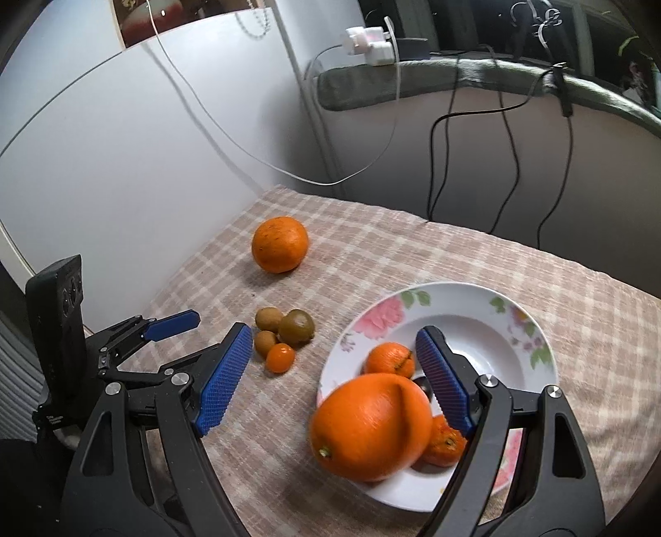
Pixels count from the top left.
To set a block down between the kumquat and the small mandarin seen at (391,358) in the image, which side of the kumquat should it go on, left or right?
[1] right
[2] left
1
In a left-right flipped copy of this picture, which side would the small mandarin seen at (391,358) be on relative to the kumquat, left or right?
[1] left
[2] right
1
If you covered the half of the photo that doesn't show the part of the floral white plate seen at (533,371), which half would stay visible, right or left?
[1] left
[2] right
2
